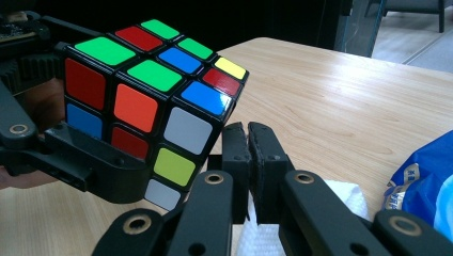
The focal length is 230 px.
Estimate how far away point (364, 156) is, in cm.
24.1
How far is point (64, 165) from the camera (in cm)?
8.3
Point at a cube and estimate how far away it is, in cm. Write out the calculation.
Location: (153, 88)
Edge pixels: (64, 61), (214, 143)
Span in pixels = √((214 − 64)² + (143 − 61)²) = 171 px
Actual span ≈ 6.0 cm
Depth = focal length × actual span / span in pixels = 230 × 6.0 / 171 = 8.1 cm
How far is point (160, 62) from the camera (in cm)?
9.7
